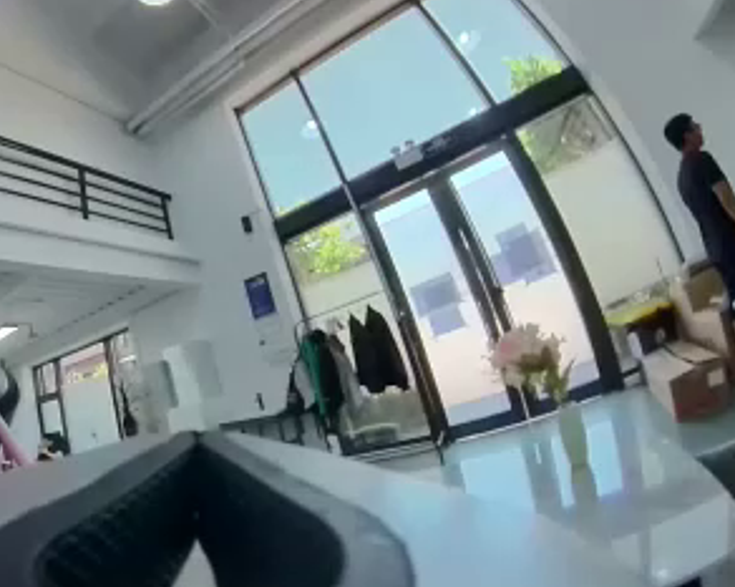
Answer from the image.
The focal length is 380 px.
depth of the spot at pixel (318, 328)
I need it in cm. No need to be exact.
360 cm

Work out how far the spot at pixel (482, 275) is from the spot at pixel (328, 200). I need it in cm. No need to be exact.
168 cm

Give the range difference of the spot at pixel (114, 321) relative to the spot at pixel (101, 197). I need it in cm. No need to be exact.
110 cm

Less than 500 cm between the lens and the spot at pixel (328, 200)? Reply YES or NO.
YES

Measure the spot at pixel (101, 197) to the spot at pixel (114, 321), straight line. I need it in cm. No need to be exact.
193 cm

Report the depth value at the spot at pixel (157, 84). I need it in cm. No need to be exact.
422 cm

Estimate the distance that separates the spot at pixel (318, 328) and the spot at pixel (174, 104). I need it in cm. No need to be exact.
328 cm

The spot at pixel (174, 104) — depth, in cm? No need to be exact.
394 cm

